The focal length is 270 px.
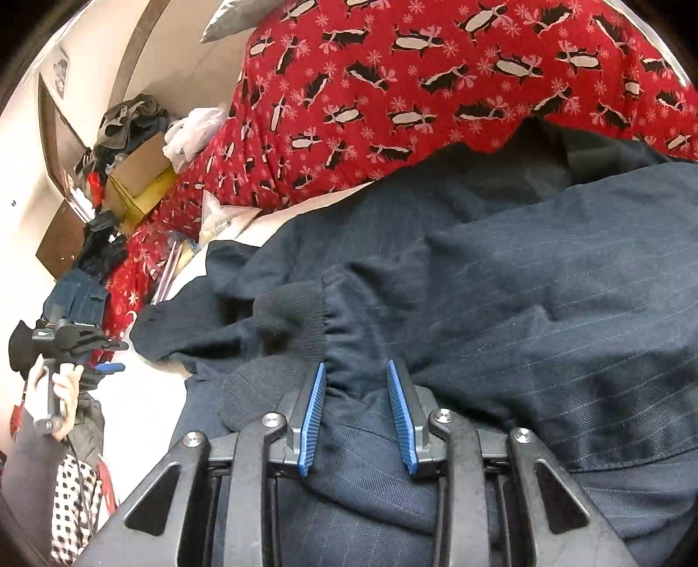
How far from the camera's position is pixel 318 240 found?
0.222 m

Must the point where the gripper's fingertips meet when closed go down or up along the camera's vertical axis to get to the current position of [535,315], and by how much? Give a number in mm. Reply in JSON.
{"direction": "up", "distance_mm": 28}

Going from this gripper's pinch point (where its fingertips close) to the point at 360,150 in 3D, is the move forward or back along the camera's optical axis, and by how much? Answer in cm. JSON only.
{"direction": "forward", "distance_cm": 19.9}

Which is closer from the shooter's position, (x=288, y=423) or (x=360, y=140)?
(x=288, y=423)

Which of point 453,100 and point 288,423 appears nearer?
point 288,423

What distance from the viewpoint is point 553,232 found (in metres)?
0.098

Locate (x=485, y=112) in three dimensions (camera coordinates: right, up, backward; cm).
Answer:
(15.3, 20.4, -22.3)

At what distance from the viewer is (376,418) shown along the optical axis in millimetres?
108

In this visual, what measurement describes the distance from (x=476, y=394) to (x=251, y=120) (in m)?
0.445

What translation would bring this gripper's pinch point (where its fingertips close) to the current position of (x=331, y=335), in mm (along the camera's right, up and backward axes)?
(-10, 15, -6)

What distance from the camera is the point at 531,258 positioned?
0.095m

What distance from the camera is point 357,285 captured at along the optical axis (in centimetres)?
14.6

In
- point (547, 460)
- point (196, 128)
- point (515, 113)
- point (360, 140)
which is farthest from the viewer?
point (196, 128)

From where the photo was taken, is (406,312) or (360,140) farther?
(360,140)

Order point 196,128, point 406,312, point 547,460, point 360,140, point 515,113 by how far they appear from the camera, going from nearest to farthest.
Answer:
1. point 547,460
2. point 406,312
3. point 515,113
4. point 360,140
5. point 196,128

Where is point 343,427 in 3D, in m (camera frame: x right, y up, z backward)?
(-0.003, -0.057, -0.106)

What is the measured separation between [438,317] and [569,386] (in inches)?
2.67

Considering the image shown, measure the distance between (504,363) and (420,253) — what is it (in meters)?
0.071

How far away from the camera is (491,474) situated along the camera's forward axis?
0.202 feet

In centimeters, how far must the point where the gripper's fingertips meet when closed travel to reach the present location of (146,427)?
28.4

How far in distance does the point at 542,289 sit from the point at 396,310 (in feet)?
0.240

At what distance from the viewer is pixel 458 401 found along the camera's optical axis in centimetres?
9.7

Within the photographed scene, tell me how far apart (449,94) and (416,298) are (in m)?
0.256

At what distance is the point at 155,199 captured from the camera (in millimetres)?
651

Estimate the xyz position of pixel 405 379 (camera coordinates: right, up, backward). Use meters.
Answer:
(0.022, -0.034, -0.102)

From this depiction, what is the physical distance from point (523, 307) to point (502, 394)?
36mm

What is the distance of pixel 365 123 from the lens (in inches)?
11.49
